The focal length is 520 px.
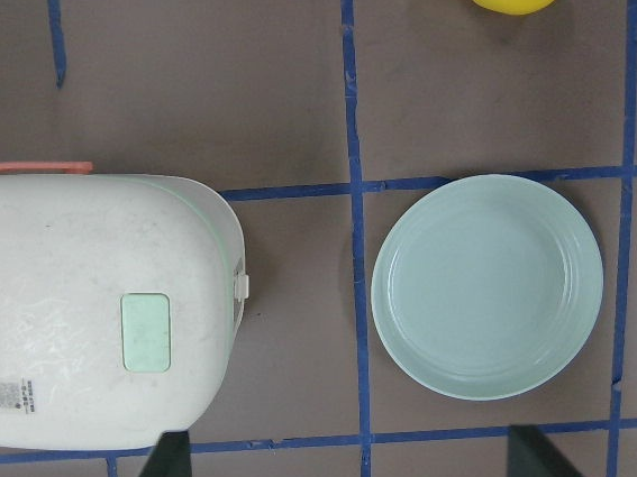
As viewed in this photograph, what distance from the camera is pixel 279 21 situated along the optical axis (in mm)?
439

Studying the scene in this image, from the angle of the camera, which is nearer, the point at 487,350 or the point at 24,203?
the point at 24,203

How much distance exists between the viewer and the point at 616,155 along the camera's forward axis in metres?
0.462

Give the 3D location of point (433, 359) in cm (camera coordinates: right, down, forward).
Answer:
(10.5, 11.1, 47.4)

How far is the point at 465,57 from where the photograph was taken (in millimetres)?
446

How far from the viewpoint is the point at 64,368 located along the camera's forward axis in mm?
287

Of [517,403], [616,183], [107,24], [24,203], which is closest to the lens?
[24,203]

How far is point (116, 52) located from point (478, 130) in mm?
318

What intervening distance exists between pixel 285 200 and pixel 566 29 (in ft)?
0.917

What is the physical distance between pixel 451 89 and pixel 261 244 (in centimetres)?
21.4

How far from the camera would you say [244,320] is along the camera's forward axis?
479 mm

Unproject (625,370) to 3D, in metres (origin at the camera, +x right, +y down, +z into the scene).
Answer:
(0.291, 0.126, 0.493)

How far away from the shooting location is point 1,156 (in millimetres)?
451

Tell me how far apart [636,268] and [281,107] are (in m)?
0.354

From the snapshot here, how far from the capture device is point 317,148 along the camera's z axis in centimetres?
45.6

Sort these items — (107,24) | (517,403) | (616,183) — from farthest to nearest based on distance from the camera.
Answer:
(517,403)
(616,183)
(107,24)

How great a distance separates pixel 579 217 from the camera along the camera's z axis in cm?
44.9

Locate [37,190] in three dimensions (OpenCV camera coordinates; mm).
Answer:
(-153, -26, 281)

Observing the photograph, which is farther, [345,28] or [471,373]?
[471,373]

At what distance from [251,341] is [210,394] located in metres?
0.174

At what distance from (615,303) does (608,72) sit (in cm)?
20.7

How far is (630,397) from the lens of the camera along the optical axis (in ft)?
1.632

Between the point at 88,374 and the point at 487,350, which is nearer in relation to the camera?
the point at 88,374
